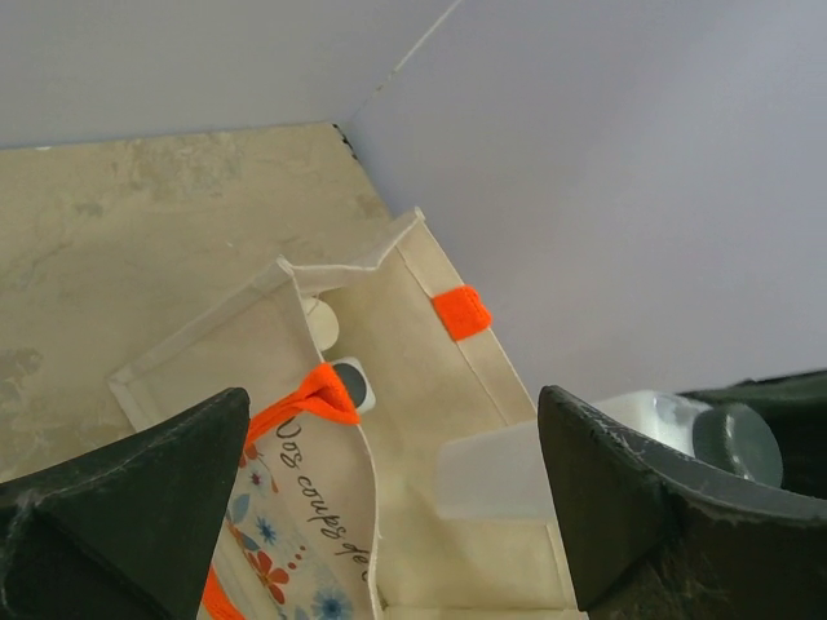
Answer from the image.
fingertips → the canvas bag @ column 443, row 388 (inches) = 10.8
